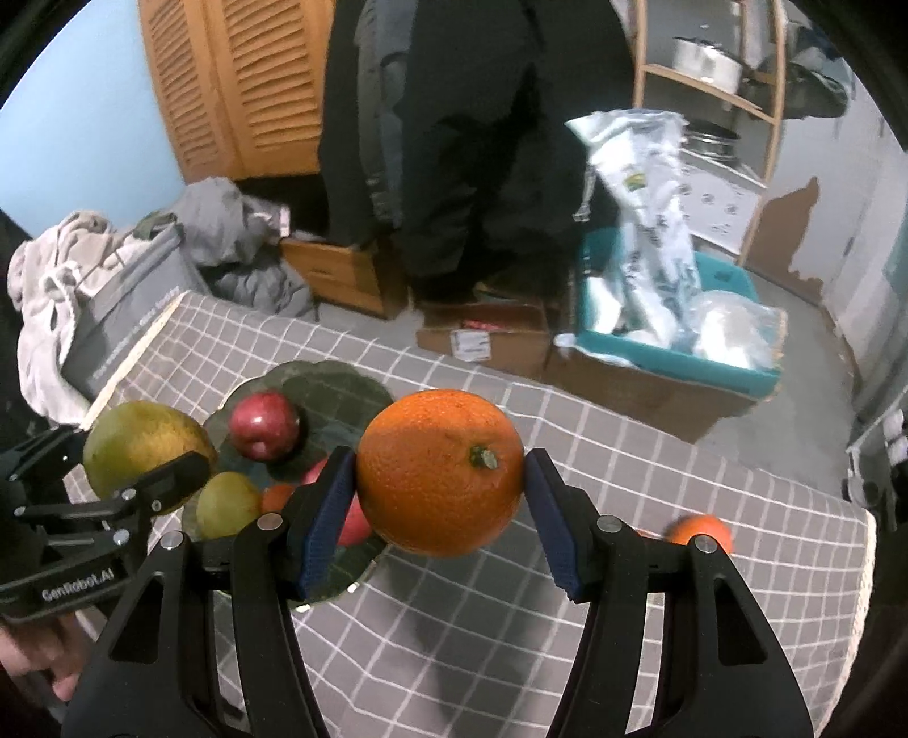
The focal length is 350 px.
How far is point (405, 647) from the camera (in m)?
0.194
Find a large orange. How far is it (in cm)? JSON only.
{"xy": [440, 460], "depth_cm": 9.8}
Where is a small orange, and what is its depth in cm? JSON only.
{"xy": [692, 526], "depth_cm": 20.9}
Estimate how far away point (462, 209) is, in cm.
49.7
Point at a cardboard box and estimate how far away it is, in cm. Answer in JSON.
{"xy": [515, 347], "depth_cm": 69.1}
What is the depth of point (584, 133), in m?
0.322
